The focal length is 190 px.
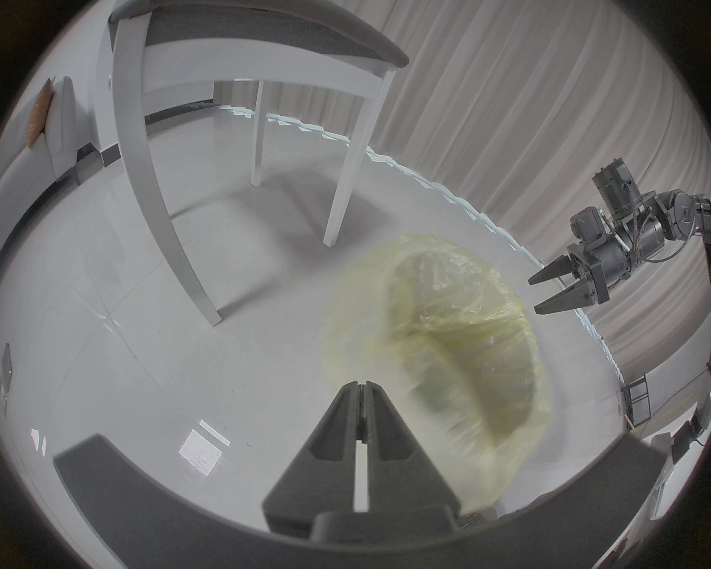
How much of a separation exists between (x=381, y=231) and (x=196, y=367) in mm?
617

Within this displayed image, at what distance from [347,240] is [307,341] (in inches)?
12.51

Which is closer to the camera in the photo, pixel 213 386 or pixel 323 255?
pixel 213 386

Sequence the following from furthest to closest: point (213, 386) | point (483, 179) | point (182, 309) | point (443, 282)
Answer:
point (483, 179) > point (182, 309) > point (213, 386) > point (443, 282)

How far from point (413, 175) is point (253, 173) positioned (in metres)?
1.029

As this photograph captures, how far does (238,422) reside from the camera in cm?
23.6

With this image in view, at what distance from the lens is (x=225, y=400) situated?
248 millimetres

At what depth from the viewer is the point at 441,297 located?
21.6 cm

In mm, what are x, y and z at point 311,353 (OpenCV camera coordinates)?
(-83, 127, 344)

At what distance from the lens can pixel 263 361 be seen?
12.06 inches

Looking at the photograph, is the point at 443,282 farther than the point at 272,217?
No

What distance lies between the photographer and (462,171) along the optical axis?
102.2 cm

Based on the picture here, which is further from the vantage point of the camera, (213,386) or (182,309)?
(182,309)

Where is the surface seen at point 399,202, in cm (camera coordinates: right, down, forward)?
(19.8, -38.0, 82.5)

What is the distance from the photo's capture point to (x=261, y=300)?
0.369 meters

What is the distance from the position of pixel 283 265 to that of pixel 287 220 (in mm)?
169

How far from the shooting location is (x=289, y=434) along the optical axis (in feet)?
0.827

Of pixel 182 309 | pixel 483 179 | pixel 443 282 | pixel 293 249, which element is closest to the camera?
pixel 443 282

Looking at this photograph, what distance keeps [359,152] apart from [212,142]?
3.266ft

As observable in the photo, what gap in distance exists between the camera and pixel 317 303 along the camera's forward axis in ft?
1.335

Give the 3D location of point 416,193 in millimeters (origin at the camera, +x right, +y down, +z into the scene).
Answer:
(334, -513, 977)

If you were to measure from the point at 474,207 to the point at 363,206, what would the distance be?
0.916m

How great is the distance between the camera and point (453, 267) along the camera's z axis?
198 mm
